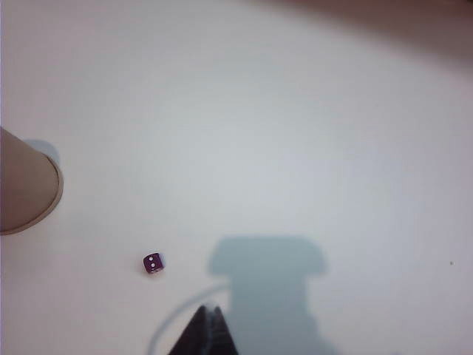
Need depth of the dark purple dice from the camera. Round it.
Answer: about 25 cm
